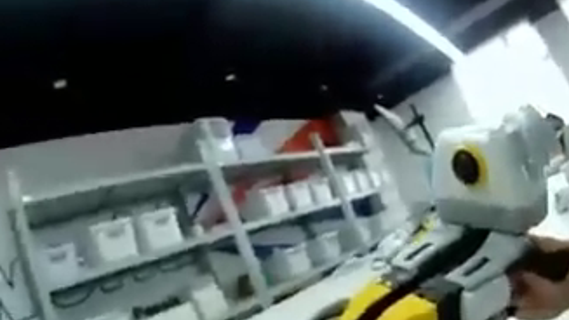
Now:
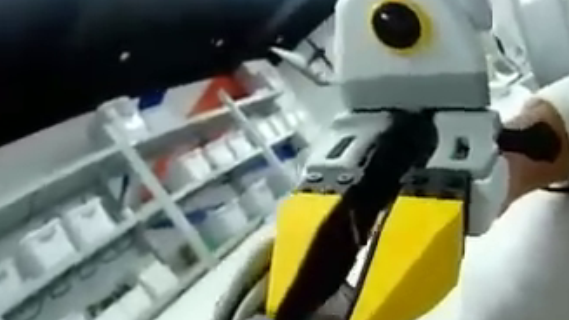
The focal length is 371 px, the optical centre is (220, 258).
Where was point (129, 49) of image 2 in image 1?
[236, 72]
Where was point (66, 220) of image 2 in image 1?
[138, 221]
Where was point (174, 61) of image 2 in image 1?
[277, 96]
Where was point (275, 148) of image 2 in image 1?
[354, 204]
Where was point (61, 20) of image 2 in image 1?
[178, 27]
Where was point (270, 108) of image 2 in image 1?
[357, 163]
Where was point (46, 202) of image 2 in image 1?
[120, 198]
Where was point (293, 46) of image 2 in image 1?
[393, 105]
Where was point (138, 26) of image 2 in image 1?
[250, 53]
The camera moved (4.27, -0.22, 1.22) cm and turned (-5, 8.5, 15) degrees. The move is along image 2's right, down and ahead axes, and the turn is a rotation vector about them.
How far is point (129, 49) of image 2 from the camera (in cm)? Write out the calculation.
In image 1: (236, 72)
Lens distortion: too large to triangulate
Depth by eye ~ 300.8 cm
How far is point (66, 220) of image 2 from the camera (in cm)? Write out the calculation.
In image 1: (138, 221)
Lens distortion: too large to triangulate
Depth by eye ~ 224.4 cm
